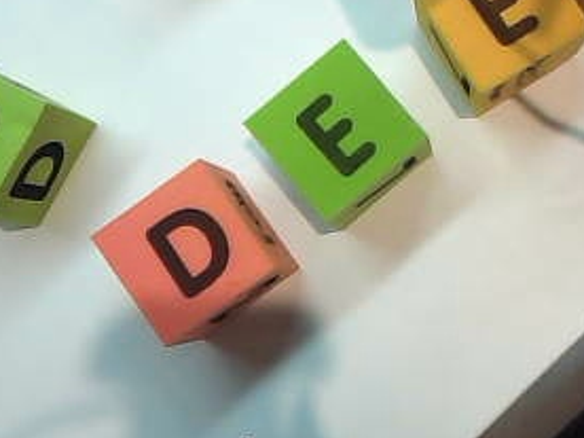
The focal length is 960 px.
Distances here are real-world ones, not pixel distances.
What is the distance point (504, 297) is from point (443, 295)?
0.025 meters

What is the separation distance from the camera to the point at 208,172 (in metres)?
0.367

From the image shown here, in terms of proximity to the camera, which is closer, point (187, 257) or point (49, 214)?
point (187, 257)

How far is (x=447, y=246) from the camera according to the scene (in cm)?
39.7

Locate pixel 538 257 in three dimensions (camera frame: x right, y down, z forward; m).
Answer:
(0.101, 0.016, 0.390)

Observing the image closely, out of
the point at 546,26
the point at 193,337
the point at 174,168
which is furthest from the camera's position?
the point at 174,168

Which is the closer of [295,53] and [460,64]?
[460,64]

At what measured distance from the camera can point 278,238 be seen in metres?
0.403

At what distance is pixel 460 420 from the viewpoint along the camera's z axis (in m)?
0.392

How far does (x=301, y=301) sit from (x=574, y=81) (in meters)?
0.148

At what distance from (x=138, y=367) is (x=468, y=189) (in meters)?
0.156

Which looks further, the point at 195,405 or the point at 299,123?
the point at 195,405

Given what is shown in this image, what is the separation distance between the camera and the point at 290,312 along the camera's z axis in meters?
0.407

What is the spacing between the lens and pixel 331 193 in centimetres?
35.8

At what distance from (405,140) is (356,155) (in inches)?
0.75

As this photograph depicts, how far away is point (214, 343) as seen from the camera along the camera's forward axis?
41.2 cm

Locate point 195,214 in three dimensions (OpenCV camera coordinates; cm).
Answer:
(-3.5, -0.2, 36.5)

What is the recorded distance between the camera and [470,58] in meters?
0.351

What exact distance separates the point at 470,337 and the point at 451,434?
0.039 metres

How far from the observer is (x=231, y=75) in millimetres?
419

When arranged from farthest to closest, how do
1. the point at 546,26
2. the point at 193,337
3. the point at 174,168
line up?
the point at 174,168
the point at 193,337
the point at 546,26

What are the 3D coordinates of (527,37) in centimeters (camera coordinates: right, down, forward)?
(8.8, -6.8, 34.8)
